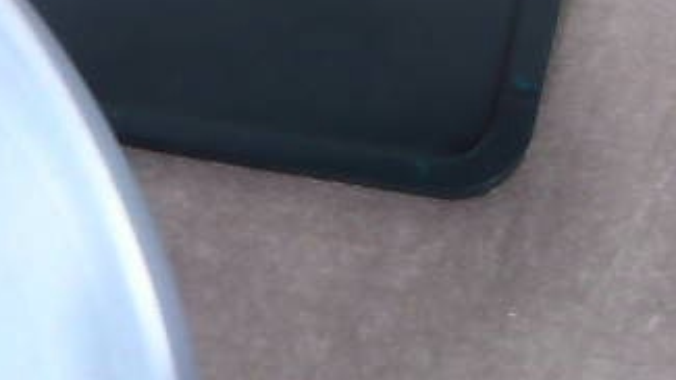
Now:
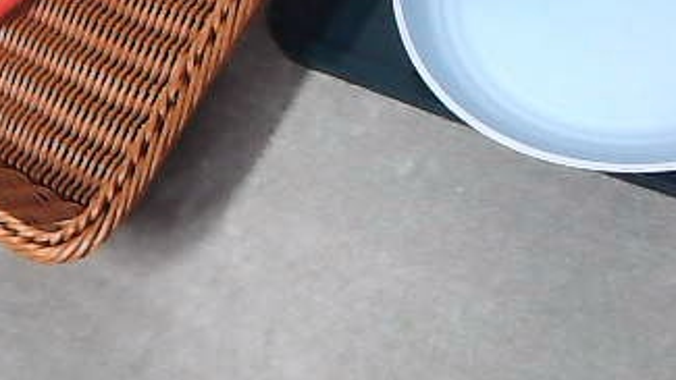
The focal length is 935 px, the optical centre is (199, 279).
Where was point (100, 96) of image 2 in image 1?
out of view
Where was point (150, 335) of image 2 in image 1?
out of view
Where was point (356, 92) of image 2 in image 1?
out of view
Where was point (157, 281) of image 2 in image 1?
out of view
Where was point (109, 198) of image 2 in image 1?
out of view
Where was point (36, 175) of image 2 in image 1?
out of view
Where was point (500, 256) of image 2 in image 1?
hidden
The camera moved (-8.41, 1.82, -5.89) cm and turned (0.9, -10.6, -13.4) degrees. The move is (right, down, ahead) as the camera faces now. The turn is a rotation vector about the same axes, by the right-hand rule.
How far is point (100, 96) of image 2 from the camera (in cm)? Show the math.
Same point in image 1: out of view, so can't triangulate
Depth ≈ 46.1 cm
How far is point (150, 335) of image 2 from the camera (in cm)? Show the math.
Same point in image 1: out of view, so can't triangulate
Depth ≈ 43.3 cm
